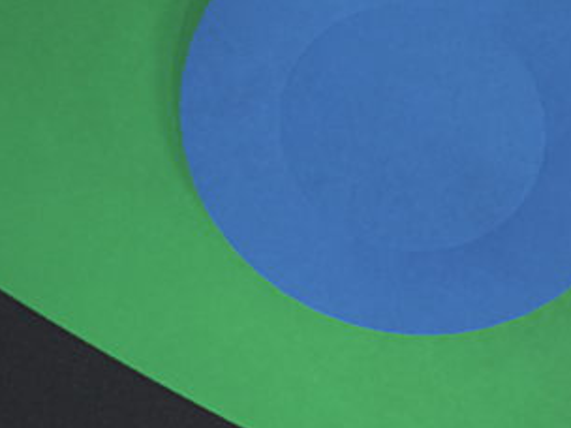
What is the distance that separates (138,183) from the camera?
0.395 metres

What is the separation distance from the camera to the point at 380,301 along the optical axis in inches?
14.78

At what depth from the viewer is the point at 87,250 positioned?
431 mm

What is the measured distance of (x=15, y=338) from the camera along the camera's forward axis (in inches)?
70.07

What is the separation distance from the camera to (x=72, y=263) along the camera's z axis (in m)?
0.440

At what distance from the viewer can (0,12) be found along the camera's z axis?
14.33 inches

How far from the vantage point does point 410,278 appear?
366mm
